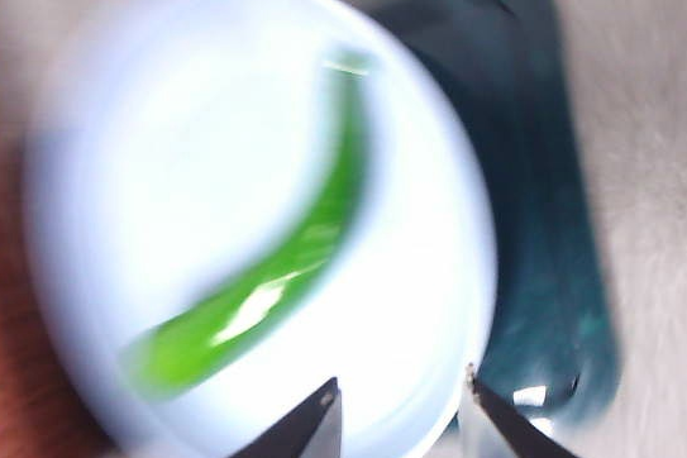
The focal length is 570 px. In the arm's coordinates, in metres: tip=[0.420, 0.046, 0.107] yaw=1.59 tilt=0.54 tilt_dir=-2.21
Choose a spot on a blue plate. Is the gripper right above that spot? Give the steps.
Blue plate: pixel (404, 220)
Spot straight below the gripper: (513, 351)
Error right in the picture ≈ -0.039 m
Error up in the picture ≈ 0.048 m
Picture right, in the arm's axes = (cos(yaw), sin(yaw)) = (cos(1.59), sin(1.59)) = (-0.019, 1.000)
Picture up, in the arm's axes = (-sin(yaw), cos(yaw)) = (-1.000, -0.019)
Move = error right * picture right + error up * picture up = -0.039 * (-0.019, 1.000) + 0.048 * (-1.000, -0.019) = (-0.047, -0.040) m
Target = tip + move = (0.420, 0.046) + (-0.047, -0.040) = (0.373, 0.006) m
Distance to move = sqrt((-0.047)^2 + (-0.040)^2) = 0.062 m
Lined up (within 0.02 m)? 0.062 >= 0.02, so no
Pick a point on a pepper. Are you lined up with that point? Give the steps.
Pepper: pixel (261, 277)
Spot straight below the gripper: (513, 351)
Error right in the picture ≈ -0.089 m
Error up in the picture ≈ 0.026 m
Picture right, in the arm's axes = (cos(yaw), sin(yaw)) = (cos(1.59), sin(1.59)) = (-0.019, 1.000)
Picture up, in the arm's axes = (-sin(yaw), cos(yaw)) = (-1.000, -0.019)
Move = error right * picture right + error up * picture up = -0.089 * (-0.019, 1.000) + 0.026 * (-1.000, -0.019) = (-0.024, -0.089) m
Target = tip + move = (0.420, 0.046) + (-0.024, -0.089) = (0.396, -0.043) m
Distance to move = sqrt((-0.024)^2 + (-0.089)^2) = 0.092 m
Lined up (within 0.02 m)? 0.092 >= 0.02, so no
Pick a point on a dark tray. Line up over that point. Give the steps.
Dark tray: pixel (549, 232)
Spot straight below the gripper: (513, 351)
Error right in the picture ≈ 0.014 m
Error up in the picture ≈ 0.044 m
Picture right, in the arm's axes = (cos(yaw), sin(yaw)) = (cos(1.59), sin(1.59)) = (-0.019, 1.000)
Picture up, in the arm's axes = (-sin(yaw), cos(yaw)) = (-1.000, -0.019)
Move = error right * picture right + error up * picture up = 0.014 * (-0.019, 1.000) + 0.044 * (-1.000, -0.019) = (-0.044, 0.013) m
Target = tip + move = (0.420, 0.046) + (-0.044, 0.013) = (0.376, 0.059) m
Distance to move = sqrt((-0.044)^2 + 0.013^2) = 0.046 m
Lined up to begin with (within 0.02 m)? 0.046 >= 0.02, so no
